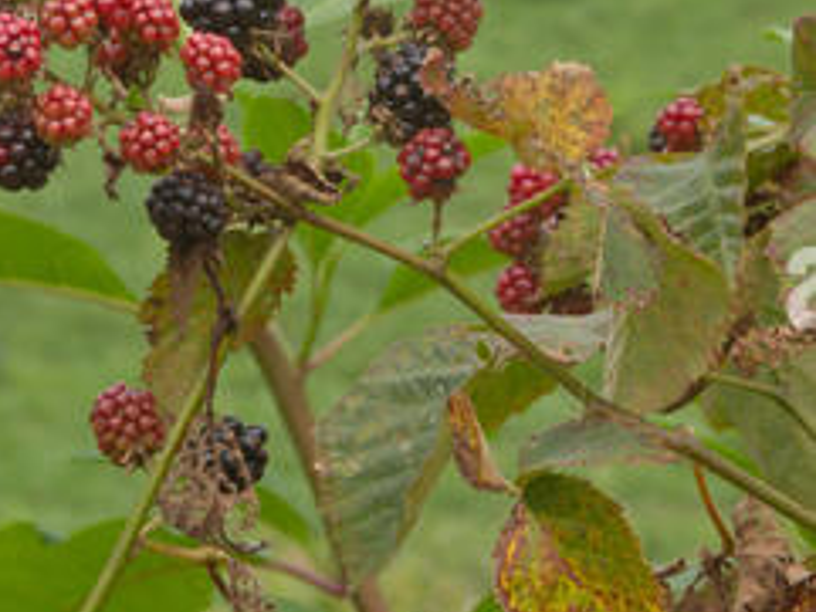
Estimate how far from the lens the thorny stem at (174, 448) is. [cm]
=> 54.3 centimetres
